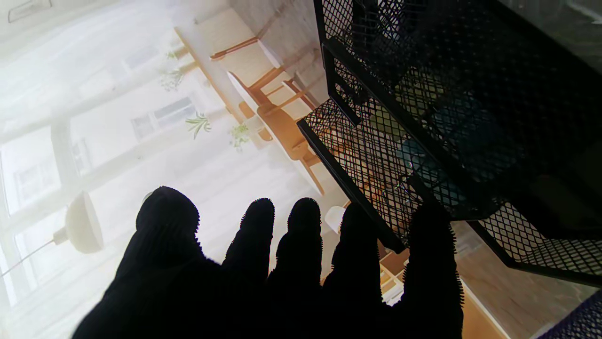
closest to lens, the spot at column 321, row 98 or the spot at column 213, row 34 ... The spot at column 321, row 98.
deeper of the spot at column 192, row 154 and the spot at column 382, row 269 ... The spot at column 192, row 154.
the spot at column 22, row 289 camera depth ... 49.0 centimetres.
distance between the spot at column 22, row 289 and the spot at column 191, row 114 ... 48.4 centimetres.
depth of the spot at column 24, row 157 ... 60.2 centimetres.
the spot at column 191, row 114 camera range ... 63.1 centimetres.
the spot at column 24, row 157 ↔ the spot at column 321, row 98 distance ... 71.2 centimetres.
